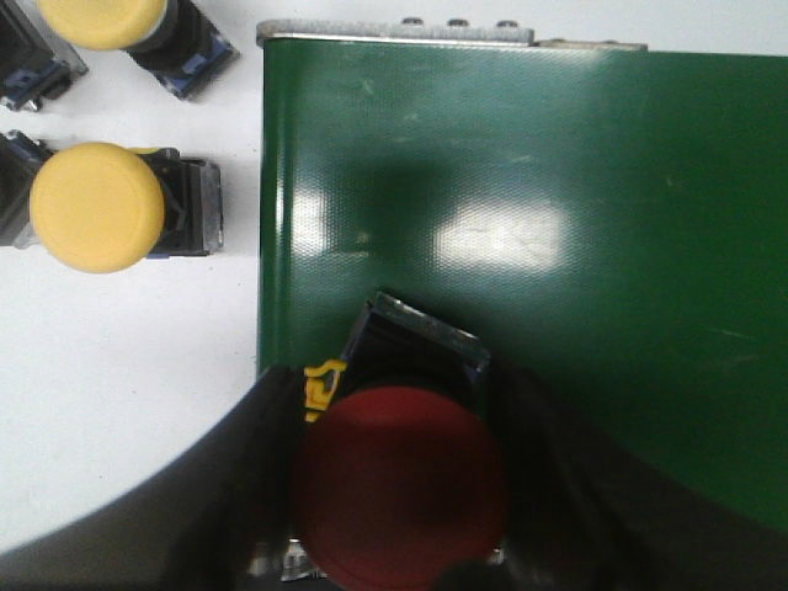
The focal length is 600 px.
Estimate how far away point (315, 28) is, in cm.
17.2
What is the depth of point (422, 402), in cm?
10.6
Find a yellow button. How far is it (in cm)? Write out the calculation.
Location: (96, 197)
Edge pixels: (30, 207), (164, 207)
Span in pixels = 164 - 30 = 134 px
Real span ~ 3.8 cm
Distance = focal length * real span / span in pixels = 600 * 3.8 / 134 = 17.0 cm
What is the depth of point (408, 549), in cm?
10.1
